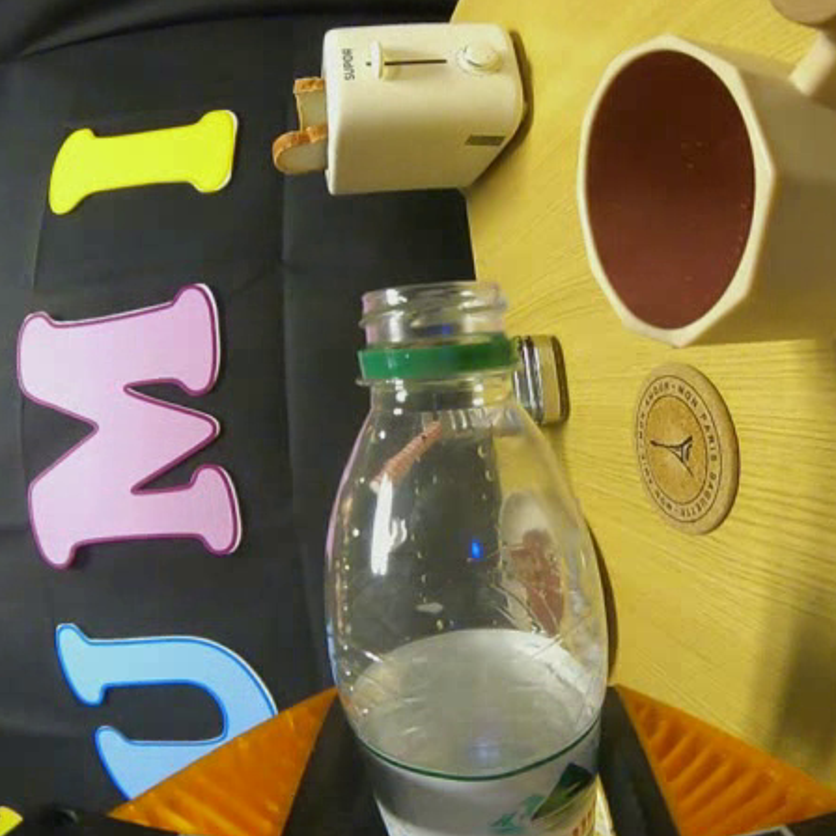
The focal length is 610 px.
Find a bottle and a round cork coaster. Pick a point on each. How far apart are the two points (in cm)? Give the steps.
Bottle: pixel (467, 607), depth: about 10.5 cm
Round cork coaster: pixel (683, 430), depth: about 29.1 cm
Difference across the image: about 10.8 cm
Depth difference = 29.1 - 10.5 = 18.6 cm
Distance = sqrt(difference across the image^2 + depth difference^2) = sqrt(10.8^2 + 18.6^2) = 21.5 cm
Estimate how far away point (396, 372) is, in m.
0.106
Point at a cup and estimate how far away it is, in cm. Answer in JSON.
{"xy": [792, 215], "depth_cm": 9.1}
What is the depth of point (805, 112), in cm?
8.7
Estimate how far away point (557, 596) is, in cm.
11.0
